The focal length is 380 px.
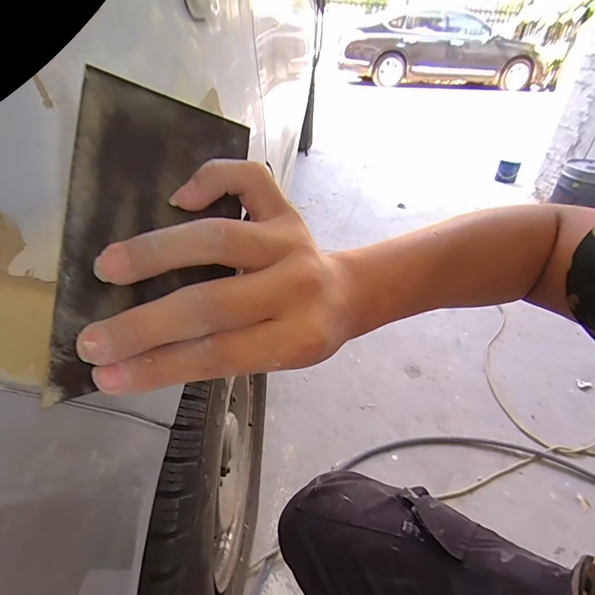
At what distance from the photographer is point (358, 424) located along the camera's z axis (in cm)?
103.5

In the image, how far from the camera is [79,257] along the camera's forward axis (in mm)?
157

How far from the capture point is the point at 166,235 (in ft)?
0.499

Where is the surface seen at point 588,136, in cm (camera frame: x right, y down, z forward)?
(164.2, -91.0, 216.6)

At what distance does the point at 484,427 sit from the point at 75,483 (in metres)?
1.069

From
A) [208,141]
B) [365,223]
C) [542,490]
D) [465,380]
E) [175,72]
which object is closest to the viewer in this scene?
[208,141]

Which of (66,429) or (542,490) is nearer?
(66,429)

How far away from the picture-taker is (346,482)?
22.91 inches

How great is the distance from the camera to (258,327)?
164 mm

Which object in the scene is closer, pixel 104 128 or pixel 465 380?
pixel 104 128

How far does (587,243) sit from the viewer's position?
29.0cm

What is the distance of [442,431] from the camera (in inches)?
39.76

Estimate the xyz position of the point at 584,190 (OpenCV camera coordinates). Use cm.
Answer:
(137.2, -51.2, 183.4)

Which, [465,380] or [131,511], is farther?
[465,380]

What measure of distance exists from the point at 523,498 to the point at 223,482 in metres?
0.686

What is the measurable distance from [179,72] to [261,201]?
0.468ft

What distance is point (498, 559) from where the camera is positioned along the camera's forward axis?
447 millimetres

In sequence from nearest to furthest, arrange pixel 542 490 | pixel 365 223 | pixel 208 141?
1. pixel 208 141
2. pixel 542 490
3. pixel 365 223

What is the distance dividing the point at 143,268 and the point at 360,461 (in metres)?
0.900

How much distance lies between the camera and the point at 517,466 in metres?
0.932

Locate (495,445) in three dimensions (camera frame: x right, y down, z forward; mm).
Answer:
(503, 375, 976)

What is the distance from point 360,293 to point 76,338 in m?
0.154

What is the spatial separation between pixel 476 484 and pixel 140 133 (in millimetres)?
1012
